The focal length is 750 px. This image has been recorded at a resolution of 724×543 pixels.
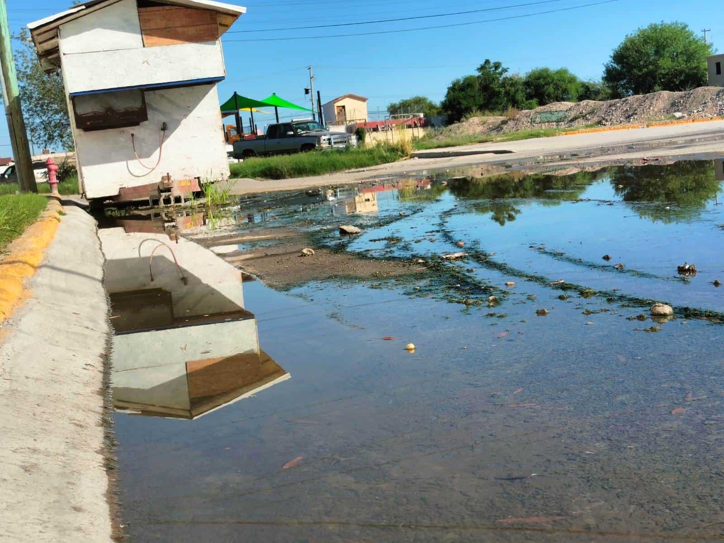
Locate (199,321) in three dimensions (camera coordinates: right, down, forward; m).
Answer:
(-1.35, 0.41, 6.21)

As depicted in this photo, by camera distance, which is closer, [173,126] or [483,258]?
[483,258]

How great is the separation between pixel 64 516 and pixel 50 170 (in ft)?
58.5

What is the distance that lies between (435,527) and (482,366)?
1.84 metres

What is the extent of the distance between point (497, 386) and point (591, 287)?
2.25 meters

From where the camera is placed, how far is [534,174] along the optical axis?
1664 cm

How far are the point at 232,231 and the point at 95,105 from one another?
7.38 meters

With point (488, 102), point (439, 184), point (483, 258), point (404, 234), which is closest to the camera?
point (483, 258)

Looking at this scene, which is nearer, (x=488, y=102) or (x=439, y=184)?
(x=439, y=184)

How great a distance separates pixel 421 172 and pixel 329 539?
19431 millimetres

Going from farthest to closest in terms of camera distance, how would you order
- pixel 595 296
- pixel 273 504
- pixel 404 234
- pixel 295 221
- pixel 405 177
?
pixel 405 177, pixel 295 221, pixel 404 234, pixel 595 296, pixel 273 504

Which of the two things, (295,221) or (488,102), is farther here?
(488,102)

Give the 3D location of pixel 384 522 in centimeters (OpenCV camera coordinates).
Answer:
(8, 95, 282)

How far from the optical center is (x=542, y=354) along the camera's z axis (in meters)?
4.58

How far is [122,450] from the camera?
12.5 feet

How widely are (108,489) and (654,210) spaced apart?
801 centimetres

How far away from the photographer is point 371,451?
3.48m

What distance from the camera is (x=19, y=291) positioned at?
20.1 ft

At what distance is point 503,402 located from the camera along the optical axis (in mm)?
3893

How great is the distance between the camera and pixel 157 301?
23.7ft

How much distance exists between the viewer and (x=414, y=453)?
341 cm

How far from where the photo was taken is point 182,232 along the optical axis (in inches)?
506

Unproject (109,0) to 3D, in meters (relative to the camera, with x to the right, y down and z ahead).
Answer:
(-5.59, -6.00, 16.61)
